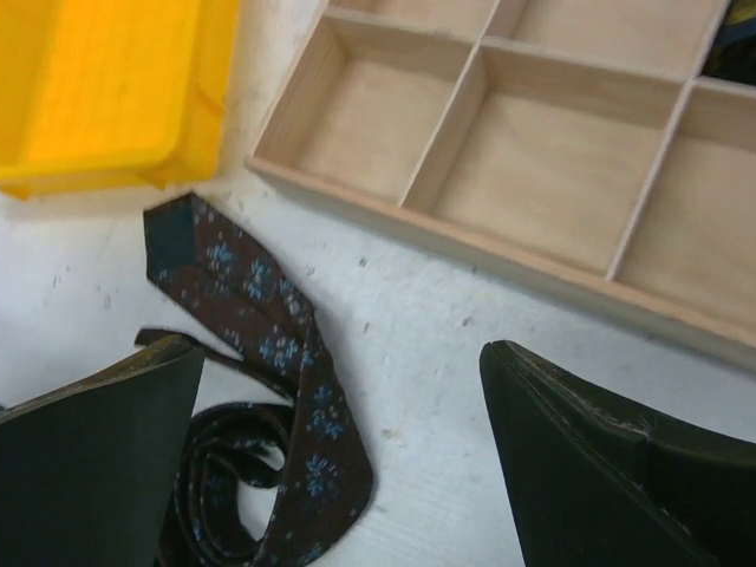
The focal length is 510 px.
In the pointing direction, the distance still to close between the jaws and the yellow bin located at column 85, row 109 is 33.0 centimeters.
With the gripper as reference, the wooden tray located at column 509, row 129 sits to the right.
I need to move sideways to line up with the fabric located at column 214, row 271, and the move is 9.1 centimeters left.
The yellow bin is positioned to the gripper's left.
Depth-wise, along the approach, the fabric located at column 214, row 271 lies in front of the fingers by 15.7 centimeters.
